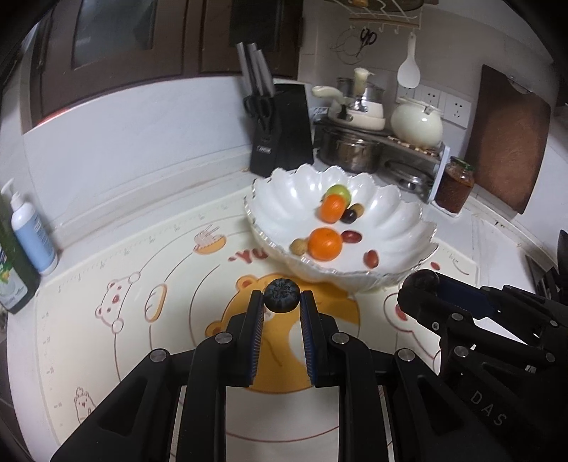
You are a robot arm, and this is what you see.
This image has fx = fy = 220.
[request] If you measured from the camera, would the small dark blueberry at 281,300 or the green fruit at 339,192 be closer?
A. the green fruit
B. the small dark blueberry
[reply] B
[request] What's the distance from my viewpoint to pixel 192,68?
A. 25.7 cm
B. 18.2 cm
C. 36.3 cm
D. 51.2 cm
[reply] C
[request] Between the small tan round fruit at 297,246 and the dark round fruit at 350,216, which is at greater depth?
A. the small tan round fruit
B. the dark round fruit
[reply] B
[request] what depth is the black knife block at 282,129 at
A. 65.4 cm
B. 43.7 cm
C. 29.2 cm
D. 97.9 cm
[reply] B
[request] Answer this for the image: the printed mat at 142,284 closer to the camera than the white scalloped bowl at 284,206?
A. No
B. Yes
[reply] B
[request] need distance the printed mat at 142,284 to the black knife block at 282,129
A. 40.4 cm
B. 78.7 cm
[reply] A
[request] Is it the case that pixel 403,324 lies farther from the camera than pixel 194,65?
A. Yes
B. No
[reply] B
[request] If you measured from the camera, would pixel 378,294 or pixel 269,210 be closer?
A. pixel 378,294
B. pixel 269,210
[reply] A
